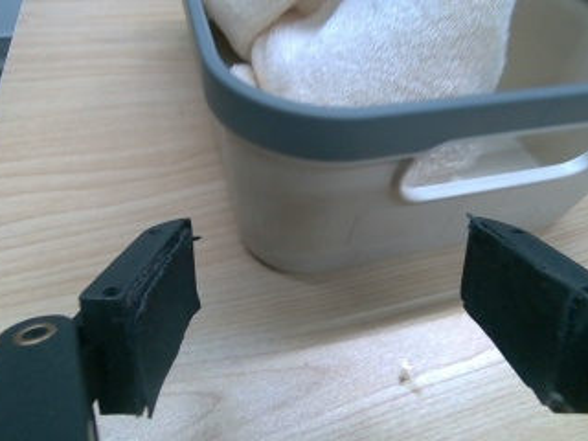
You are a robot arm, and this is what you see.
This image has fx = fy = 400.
**Question:** quick q: the spot at [87, 70] farther from cam than the spot at [248, 355]?
**Answer:** Yes.

**Question:** So how far away from us is the spot at [92, 168] in this picture, in centimetres? No need to be exact. Spell it out.
**Answer:** Twenty-one centimetres.

**Question:** What distance is the spot at [401, 96] from the camera at, in centimetres? No need to be exact. Spell it out.
**Answer:** Fourteen centimetres.

**Question:** Of the two, the spot at [26, 153] and the spot at [489, 311], which one is farther back?
**Answer:** The spot at [26, 153].

**Question:** What's the straight distance from the spot at [489, 311] over to the spot at [92, 168], in centimetres? No need to be exact. Spell it out.
**Answer:** Twenty centimetres.

